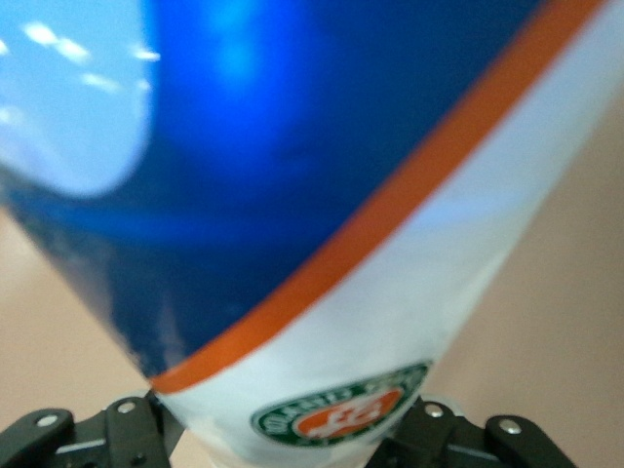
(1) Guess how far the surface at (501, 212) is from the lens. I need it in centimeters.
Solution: Approximately 12.7 centimeters.
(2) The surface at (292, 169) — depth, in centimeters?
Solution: Approximately 9.6 centimeters.
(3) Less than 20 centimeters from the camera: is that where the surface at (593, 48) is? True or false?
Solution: True.
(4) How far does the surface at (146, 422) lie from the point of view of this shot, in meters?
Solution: Approximately 0.103 meters.
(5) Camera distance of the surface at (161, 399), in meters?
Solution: Approximately 0.126 meters.
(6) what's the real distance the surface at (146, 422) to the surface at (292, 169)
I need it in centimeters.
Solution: Approximately 8.0 centimeters.
